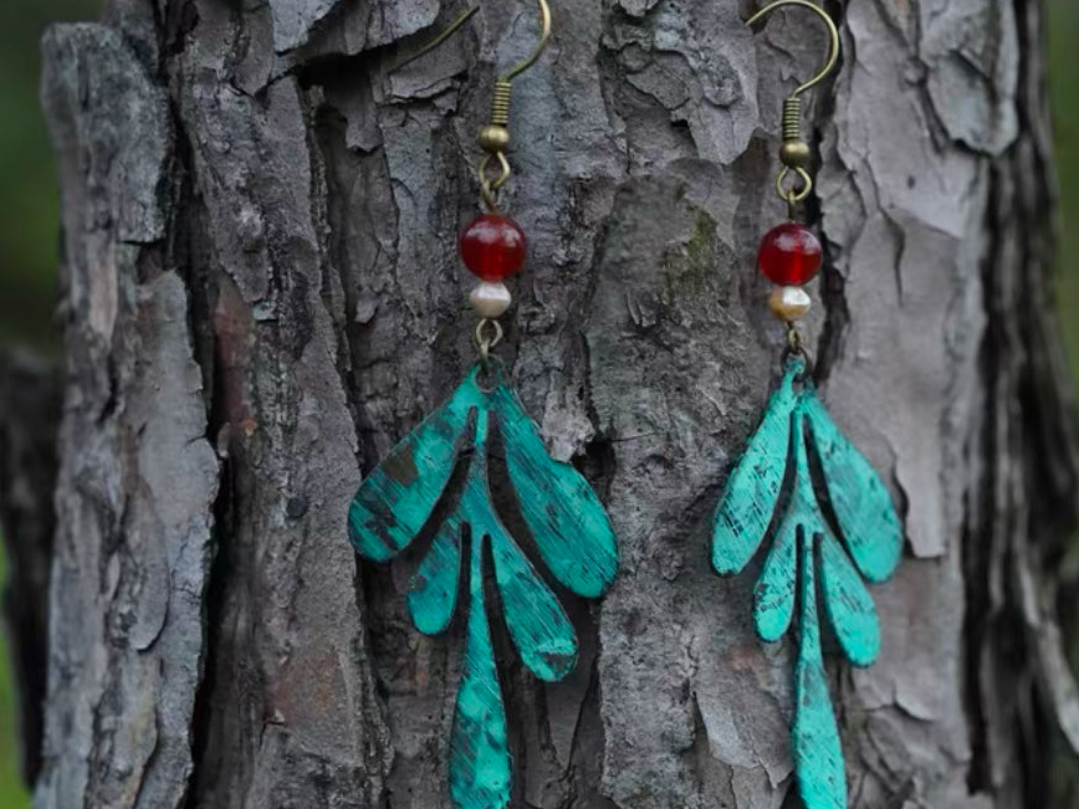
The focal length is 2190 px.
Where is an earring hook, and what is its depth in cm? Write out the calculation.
Pixel: (792, 108)
Edges: (789, 216), (807, 3)
Apparent size = √((807 - 789)² + (216 - 3)²) = 214 px
Real size ≈ 1.9 cm
Depth = focal length · real size / apparent size = 2190 · 1.9 / 214 = 19.4 cm
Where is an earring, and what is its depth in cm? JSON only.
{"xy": [472, 515], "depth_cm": 19.3}
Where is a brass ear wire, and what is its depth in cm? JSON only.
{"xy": [500, 92], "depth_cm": 19.0}
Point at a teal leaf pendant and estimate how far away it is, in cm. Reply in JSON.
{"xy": [811, 564], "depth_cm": 19.8}
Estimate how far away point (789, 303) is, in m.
0.196
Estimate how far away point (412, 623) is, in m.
0.195
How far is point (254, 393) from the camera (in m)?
0.197
